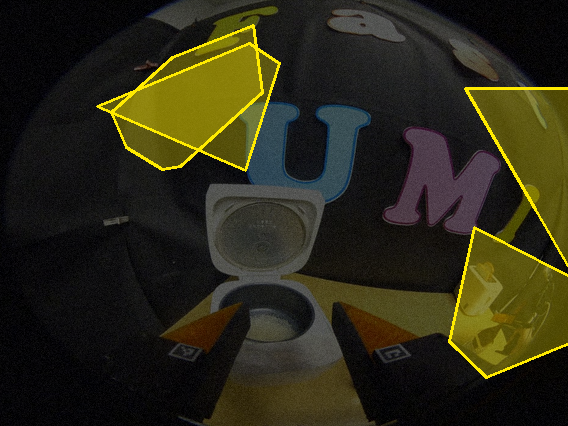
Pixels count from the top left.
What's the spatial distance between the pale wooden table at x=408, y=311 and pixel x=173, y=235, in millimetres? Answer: approximately 898 millimeters
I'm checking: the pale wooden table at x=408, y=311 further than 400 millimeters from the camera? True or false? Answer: true
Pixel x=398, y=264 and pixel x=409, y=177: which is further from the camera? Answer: pixel x=398, y=264
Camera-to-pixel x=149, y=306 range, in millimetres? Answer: approximately 552 millimeters
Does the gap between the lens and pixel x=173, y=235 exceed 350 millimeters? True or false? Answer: true
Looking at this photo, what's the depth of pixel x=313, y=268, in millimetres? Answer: approximately 625 millimeters
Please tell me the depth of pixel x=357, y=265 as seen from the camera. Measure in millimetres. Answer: approximately 576 millimeters
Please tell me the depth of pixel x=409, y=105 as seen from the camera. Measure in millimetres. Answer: approximately 309 millimeters
